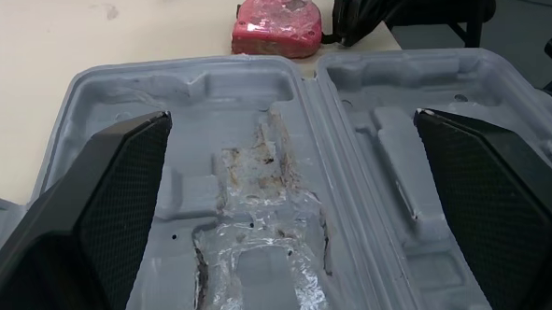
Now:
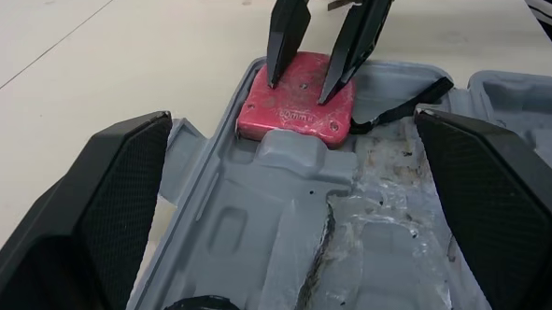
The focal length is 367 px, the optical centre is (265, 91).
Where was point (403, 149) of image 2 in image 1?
[264, 156]
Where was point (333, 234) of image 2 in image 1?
[208, 284]
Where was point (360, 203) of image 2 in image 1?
[230, 231]
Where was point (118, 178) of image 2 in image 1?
on the gripper
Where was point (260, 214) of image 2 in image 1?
hidden
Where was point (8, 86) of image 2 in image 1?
out of view
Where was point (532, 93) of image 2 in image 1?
[370, 71]
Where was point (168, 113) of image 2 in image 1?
on the gripper
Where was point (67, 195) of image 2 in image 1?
on the gripper
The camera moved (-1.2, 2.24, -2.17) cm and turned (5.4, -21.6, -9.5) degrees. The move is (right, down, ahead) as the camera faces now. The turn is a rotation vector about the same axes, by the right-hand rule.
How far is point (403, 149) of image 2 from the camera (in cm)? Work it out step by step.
Match in image 1: (264, 156)
Lens distortion: small
Corrected for the turn = (264, 156) rotated by (-5.4, 21.6, 9.5) degrees = (395, 210)
Shift in y = 210 - 149 = 61 px
Pixels from centre = 210 - 91 = 119 px
Depth = (focal length * move down - pixels from centre * move ahead) / shift = (367 * 2.24 - 119 * (-2.17)) / 61 = (822.08 - (-258.23)) / 61 = 1080.31 / 61 = 17.7 cm
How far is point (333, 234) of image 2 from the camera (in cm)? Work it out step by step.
Match in image 1: (208, 284)
Lens distortion: small
Corrected for the turn = (208, 284) rotated by (-5.4, 21.6, 9.5) degrees = (312, 329)
Shift in y = 329 - 234 = 95 px
Pixels from centre = 329 - 91 = 238 px
Depth = (focal length * move down - pixels from centre * move ahead) / shift = (367 * 2.24 - 238 * (-2.17)) / 95 = (822.08 - (-516.46)) / 95 = 1338.54 / 95 = 14.1 cm
